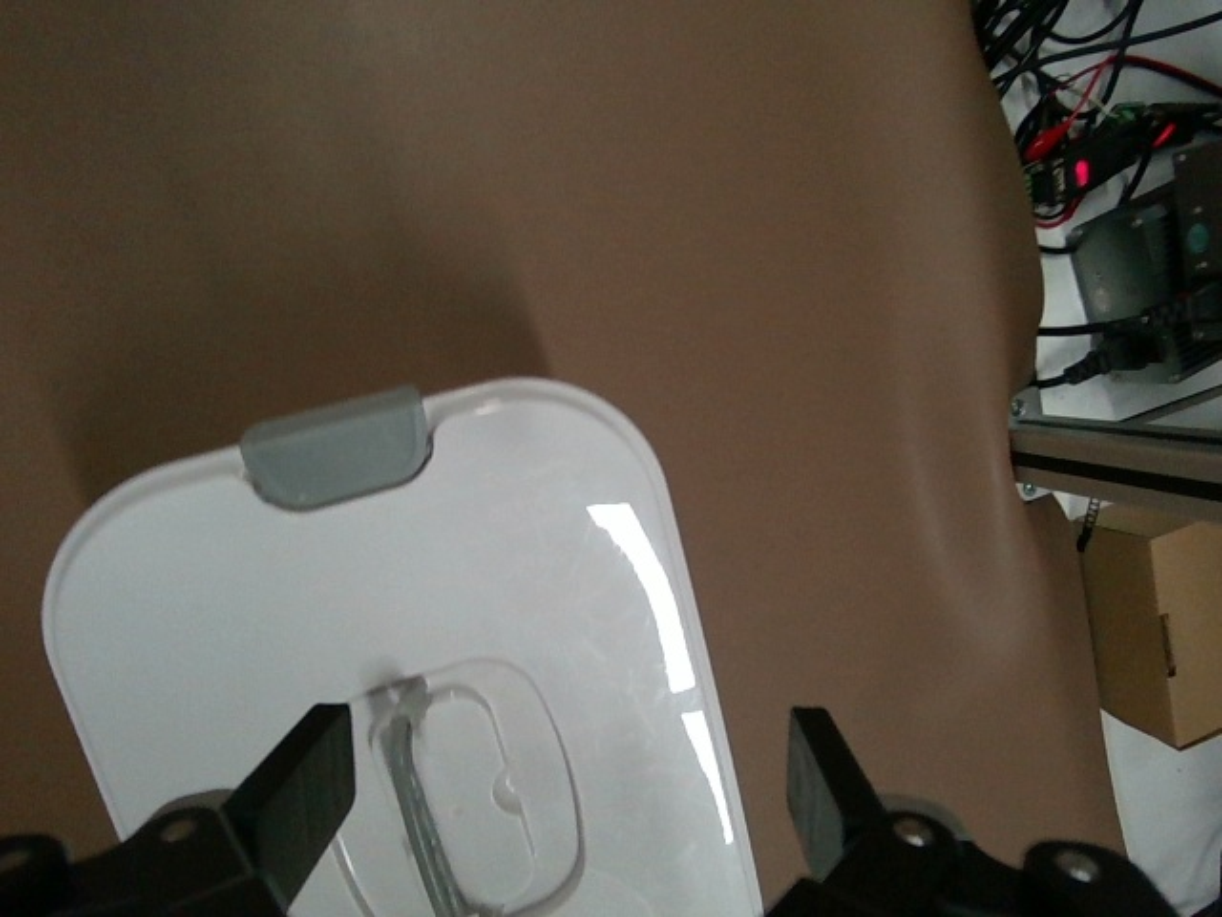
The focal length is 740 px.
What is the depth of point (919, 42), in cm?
47.7
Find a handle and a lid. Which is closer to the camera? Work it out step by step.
Handle: at (421, 826), depth ≈ 29.3 cm
Lid: at (231, 574), depth ≈ 25.9 cm
Compare the depths: 25.9 < 29.3
Answer: lid
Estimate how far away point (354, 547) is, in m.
0.269
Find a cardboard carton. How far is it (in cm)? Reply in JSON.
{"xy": [1156, 629], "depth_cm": 52.7}
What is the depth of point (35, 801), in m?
0.389
